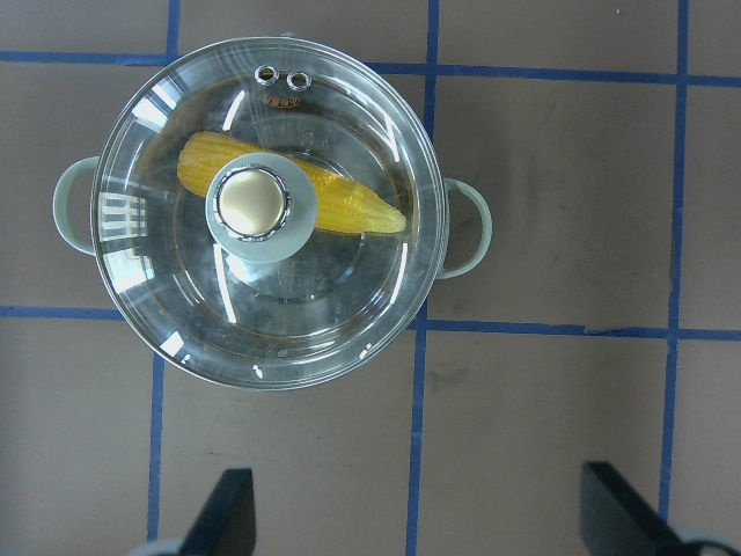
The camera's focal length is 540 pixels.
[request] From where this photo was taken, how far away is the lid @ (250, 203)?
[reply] 0.305 m
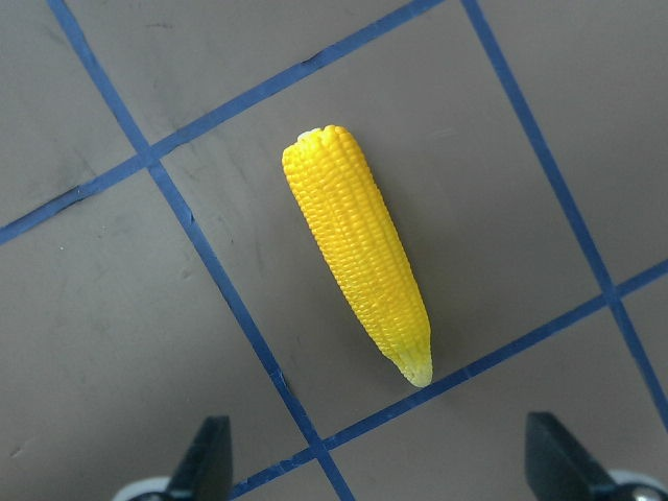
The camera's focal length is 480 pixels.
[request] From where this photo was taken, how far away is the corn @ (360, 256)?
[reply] 0.297 m
